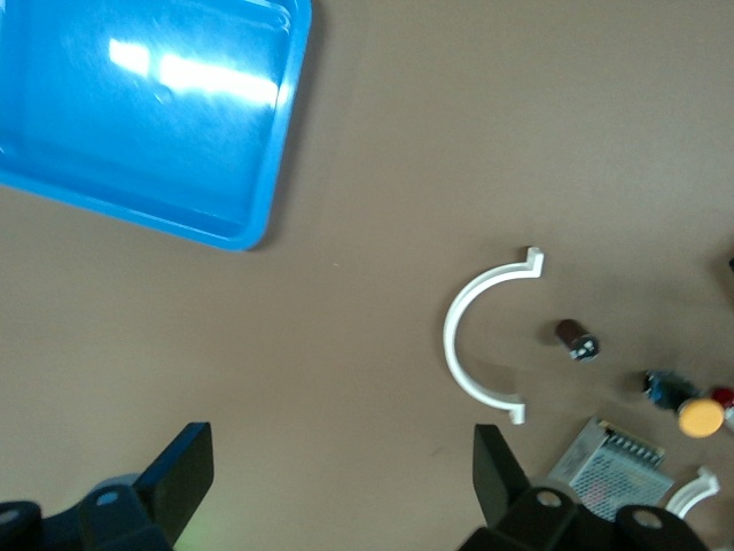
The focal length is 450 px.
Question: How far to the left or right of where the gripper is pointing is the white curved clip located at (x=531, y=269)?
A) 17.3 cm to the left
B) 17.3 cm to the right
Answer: B

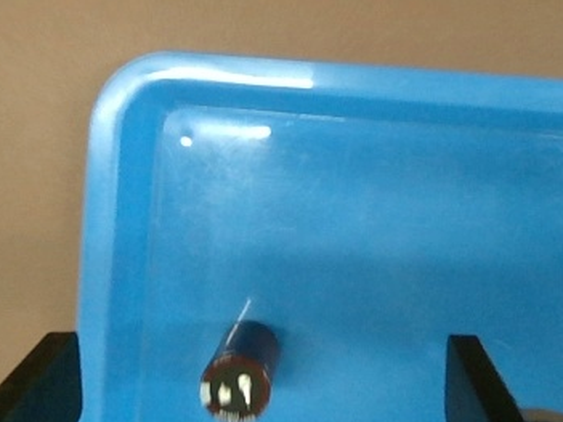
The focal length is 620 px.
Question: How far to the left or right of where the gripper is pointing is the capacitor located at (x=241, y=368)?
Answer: 1.4 cm to the left.

